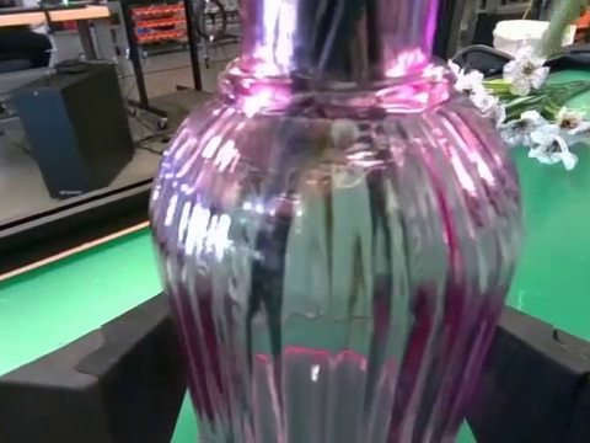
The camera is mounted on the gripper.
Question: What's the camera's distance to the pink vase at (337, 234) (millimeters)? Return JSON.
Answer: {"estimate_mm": 55}

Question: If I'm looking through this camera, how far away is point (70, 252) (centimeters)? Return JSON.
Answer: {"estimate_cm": 21}

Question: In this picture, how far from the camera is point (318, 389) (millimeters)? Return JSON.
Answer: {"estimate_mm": 63}

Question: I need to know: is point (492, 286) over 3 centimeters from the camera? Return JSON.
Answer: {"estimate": true}

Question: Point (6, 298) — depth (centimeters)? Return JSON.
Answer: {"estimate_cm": 18}

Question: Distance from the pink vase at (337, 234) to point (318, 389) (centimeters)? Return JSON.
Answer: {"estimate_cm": 3}

